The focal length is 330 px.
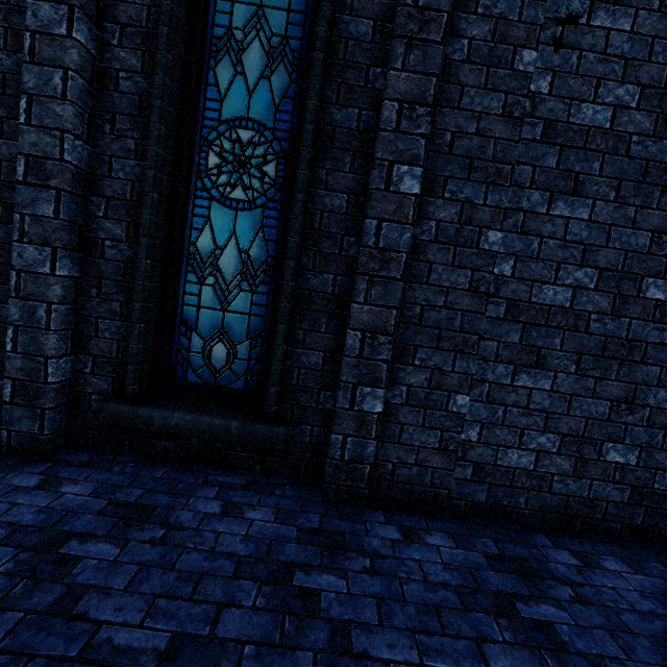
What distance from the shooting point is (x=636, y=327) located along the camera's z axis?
119 inches

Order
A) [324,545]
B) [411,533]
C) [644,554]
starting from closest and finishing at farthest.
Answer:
[324,545] → [411,533] → [644,554]

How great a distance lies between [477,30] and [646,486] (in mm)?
4387

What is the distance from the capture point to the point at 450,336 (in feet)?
9.97

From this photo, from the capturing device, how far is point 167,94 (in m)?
2.97

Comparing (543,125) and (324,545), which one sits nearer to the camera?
(324,545)

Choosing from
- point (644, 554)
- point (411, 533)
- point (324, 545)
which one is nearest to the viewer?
point (324, 545)

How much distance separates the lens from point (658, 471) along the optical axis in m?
3.17

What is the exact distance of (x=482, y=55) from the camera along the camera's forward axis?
9.21 feet

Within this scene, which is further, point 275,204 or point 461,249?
point 275,204

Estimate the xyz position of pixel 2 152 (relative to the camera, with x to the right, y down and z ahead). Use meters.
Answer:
(-3.05, -1.66, 3.07)

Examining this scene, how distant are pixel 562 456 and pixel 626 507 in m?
0.83

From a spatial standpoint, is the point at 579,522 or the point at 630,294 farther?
the point at 579,522

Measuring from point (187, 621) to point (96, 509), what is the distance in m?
1.26

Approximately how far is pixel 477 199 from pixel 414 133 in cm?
78

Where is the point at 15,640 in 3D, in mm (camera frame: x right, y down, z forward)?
(-1522, 1467, 1594)

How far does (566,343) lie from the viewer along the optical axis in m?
3.05

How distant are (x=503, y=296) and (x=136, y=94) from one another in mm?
3801

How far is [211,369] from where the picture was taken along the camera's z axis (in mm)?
3514

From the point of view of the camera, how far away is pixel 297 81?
324 centimetres

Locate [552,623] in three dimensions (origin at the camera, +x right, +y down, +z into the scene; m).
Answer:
(1.41, 1.86, 2.14)

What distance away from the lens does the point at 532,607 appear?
7.37ft

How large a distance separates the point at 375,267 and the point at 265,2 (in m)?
2.77
